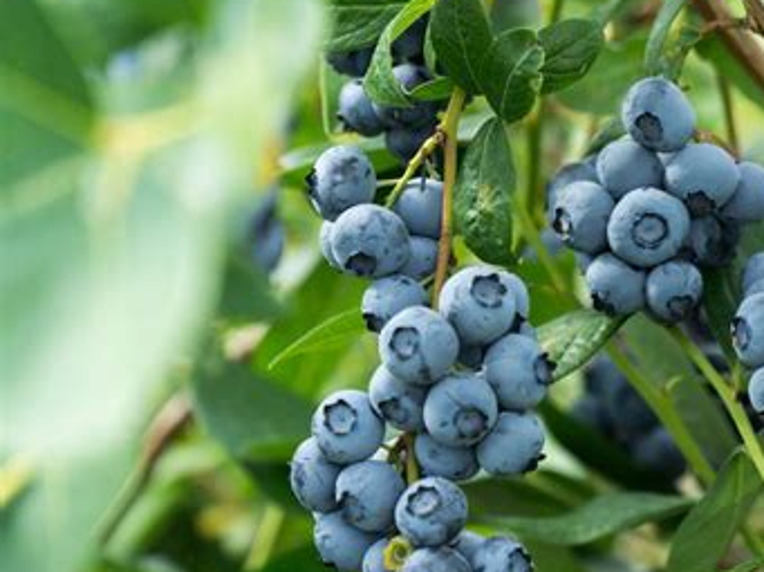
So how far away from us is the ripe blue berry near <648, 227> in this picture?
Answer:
51 cm
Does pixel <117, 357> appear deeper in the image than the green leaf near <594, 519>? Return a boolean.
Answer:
false
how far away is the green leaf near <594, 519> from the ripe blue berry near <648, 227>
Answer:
12 cm
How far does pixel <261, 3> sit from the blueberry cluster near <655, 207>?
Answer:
17 cm
